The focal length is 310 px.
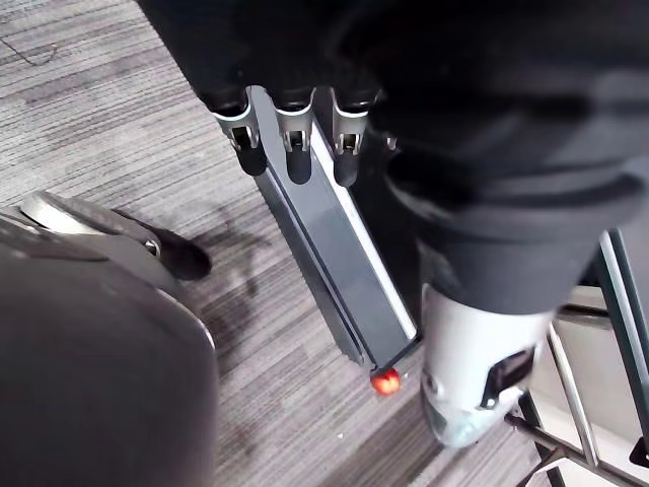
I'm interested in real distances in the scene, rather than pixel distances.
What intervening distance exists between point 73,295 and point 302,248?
39.0cm

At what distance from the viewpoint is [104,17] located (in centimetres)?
50.3

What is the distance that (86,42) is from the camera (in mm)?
494

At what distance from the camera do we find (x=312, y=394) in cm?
63.2

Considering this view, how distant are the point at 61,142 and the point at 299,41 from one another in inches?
23.48

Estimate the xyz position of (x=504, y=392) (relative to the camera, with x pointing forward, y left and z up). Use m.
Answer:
(0.094, -0.053, -0.043)

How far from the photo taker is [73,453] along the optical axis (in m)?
0.08

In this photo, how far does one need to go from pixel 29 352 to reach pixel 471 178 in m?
0.13

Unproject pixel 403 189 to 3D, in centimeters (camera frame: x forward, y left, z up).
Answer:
(7.3, -1.7, 1.5)

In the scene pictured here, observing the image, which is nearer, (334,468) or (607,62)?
(607,62)

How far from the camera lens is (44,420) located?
0.08 meters

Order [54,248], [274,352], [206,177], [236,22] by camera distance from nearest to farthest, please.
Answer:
1. [236,22]
2. [54,248]
3. [206,177]
4. [274,352]

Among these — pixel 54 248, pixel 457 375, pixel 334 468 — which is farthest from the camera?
pixel 334 468

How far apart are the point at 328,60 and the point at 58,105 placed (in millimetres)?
616

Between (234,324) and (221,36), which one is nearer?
(221,36)

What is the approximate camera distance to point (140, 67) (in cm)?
52.1

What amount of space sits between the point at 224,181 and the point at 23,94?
0.31 meters

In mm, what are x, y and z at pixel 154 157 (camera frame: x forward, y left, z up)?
(528, 306, 162)

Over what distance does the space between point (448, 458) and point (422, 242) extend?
0.89 metres

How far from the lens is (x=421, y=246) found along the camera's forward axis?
0.08 m

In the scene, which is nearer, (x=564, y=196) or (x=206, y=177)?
(x=564, y=196)

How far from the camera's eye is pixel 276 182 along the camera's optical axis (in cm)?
46.9

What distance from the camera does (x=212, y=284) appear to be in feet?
1.84
